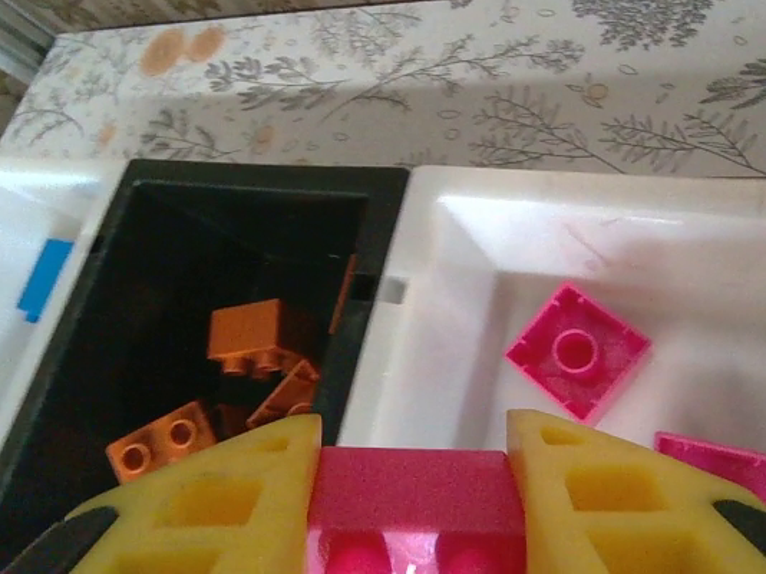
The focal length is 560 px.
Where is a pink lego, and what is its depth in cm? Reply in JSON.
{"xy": [575, 350], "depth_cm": 17.0}
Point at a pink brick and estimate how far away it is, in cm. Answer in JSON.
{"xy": [390, 510], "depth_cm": 7.3}
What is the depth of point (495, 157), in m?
0.235
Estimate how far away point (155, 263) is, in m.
0.211
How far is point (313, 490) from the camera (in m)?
0.077
